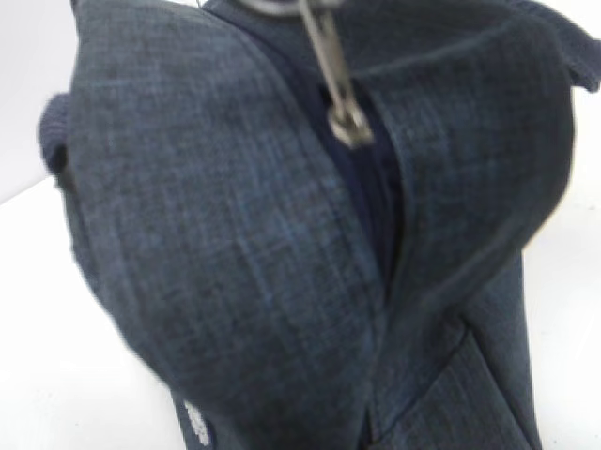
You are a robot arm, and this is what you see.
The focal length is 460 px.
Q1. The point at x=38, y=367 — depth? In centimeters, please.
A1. From the viewpoint of this photo, the point at x=38, y=367 is 31.4 cm away.

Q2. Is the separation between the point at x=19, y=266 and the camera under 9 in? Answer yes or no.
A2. No

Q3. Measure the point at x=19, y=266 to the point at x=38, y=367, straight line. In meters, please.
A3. The real-world distance between the point at x=19, y=266 and the point at x=38, y=367 is approximately 0.118 m.

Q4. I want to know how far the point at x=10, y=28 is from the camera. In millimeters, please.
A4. From where the picture was taken, the point at x=10, y=28 is about 428 mm away.

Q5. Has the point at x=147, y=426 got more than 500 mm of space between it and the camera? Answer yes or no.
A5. No

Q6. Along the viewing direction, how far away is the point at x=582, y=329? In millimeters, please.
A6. The point at x=582, y=329 sits 242 mm from the camera.

